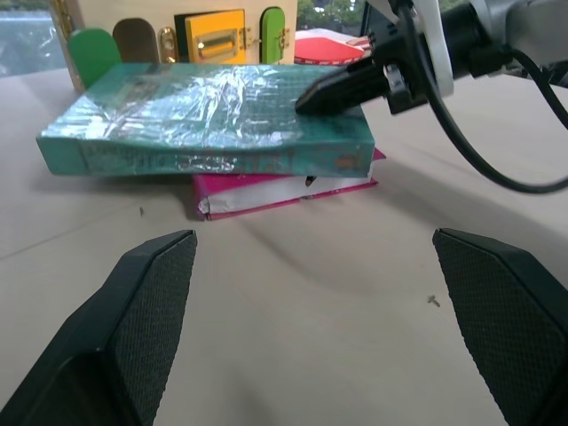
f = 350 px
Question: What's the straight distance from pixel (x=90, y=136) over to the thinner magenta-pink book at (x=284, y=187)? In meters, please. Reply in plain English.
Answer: Somewhere around 0.138 m.

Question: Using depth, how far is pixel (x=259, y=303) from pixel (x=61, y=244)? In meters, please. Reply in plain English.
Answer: The distance is about 0.136 m.

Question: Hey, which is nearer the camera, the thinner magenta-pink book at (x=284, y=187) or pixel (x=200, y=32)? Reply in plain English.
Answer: the thinner magenta-pink book at (x=284, y=187)

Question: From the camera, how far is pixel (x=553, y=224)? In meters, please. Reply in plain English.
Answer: That's 0.265 m.

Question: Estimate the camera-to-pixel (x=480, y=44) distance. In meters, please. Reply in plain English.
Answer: Roughly 0.224 m.

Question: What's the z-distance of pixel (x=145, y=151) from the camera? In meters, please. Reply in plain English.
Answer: About 0.235 m from the camera.

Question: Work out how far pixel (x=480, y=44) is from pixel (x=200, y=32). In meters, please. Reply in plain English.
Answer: It comes to 0.289 m.

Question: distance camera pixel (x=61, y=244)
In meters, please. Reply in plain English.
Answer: Roughly 0.224 m from the viewpoint.

